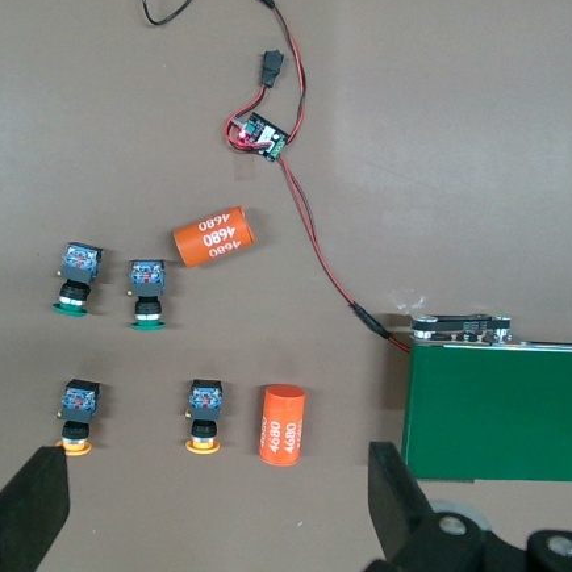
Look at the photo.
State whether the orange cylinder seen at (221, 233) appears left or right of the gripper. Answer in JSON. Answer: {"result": "left"}
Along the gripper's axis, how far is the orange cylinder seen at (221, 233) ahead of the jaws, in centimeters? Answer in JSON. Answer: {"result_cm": 38.5}
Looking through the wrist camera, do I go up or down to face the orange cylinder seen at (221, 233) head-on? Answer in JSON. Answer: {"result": "up"}
